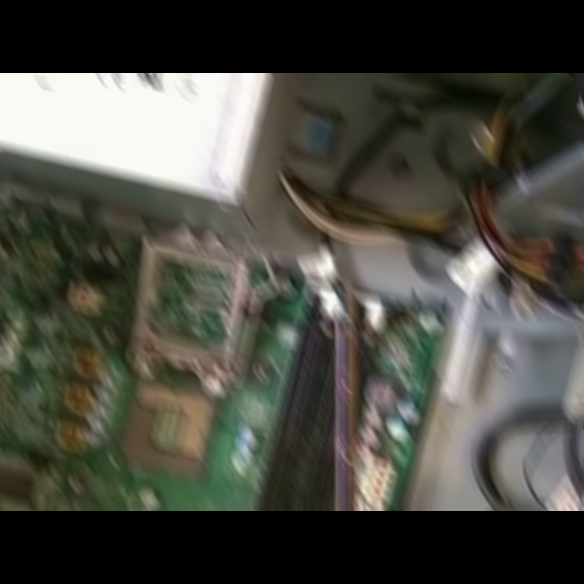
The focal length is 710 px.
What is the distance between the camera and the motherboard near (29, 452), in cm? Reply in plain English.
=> Around 34.0 centimeters.
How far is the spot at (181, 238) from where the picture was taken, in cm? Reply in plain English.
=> It's about 31.7 centimeters away.
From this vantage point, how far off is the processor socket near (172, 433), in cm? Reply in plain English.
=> 33.8 centimeters.
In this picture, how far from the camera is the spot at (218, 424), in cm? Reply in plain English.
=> Somewhere near 33.9 centimeters.
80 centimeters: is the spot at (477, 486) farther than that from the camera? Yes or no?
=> No.
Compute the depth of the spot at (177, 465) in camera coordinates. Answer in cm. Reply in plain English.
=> Depth: 33.7 centimeters.
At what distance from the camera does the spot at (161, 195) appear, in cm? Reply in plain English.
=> It's about 22.9 centimeters away.
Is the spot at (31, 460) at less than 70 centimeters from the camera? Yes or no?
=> Yes.
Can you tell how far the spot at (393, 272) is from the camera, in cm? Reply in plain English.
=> Somewhere near 35.0 centimeters.
